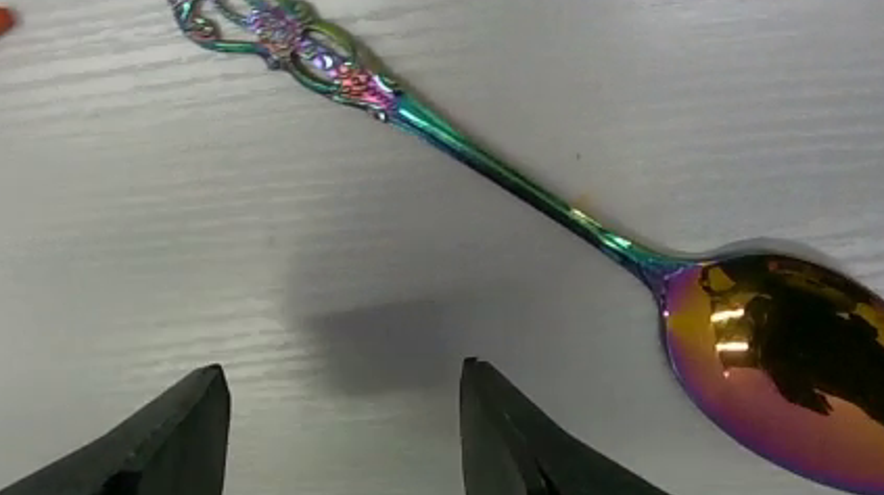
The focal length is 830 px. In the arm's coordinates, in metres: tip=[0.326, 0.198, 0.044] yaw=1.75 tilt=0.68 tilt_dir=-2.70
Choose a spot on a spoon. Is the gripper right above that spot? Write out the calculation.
Spoon: at (793, 354)
Where the gripper would land: (368, 346)
Gap right in the picture ~ 0.078 m
Gap up in the picture ~ 0.006 m
Picture right, in the arm's axes = (cos(yaw), sin(yaw)) = (cos(1.75), sin(1.75)) = (-0.178, 0.984)
Picture up, in the arm's axes = (-sin(yaw), cos(yaw)) = (-0.984, -0.178)
Move = gap right * picture right + gap up * picture up = 0.078 * (-0.178, 0.984) + 0.006 * (-0.984, -0.178) = (-0.020, 0.076) m
New position = tip + move = (0.326, 0.198) + (-0.020, 0.076) = (0.306, 0.274) m
Distance to move = sqrt((-0.020)**2 + 0.076**2) = 0.079 m
Lined up (within 0.02 m)? 0.079 >= 0.02, so no
